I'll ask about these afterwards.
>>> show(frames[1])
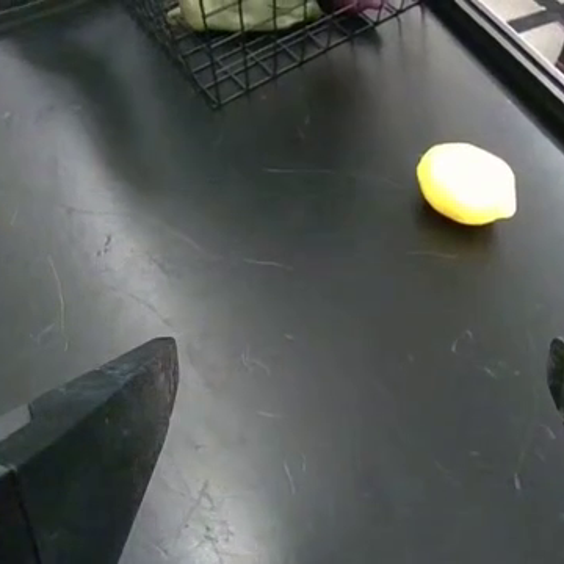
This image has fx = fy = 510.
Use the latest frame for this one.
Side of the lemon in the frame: right.
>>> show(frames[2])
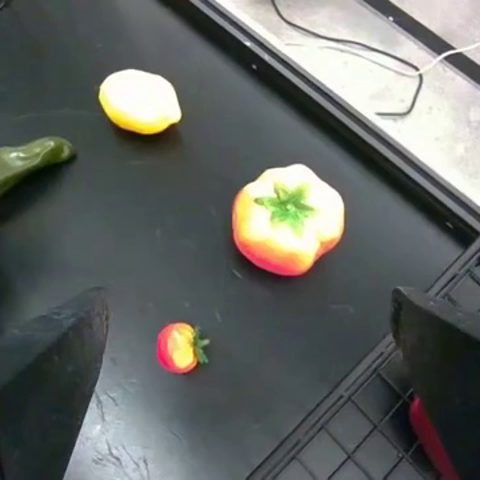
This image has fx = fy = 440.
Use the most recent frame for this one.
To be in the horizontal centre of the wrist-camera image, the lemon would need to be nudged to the right.
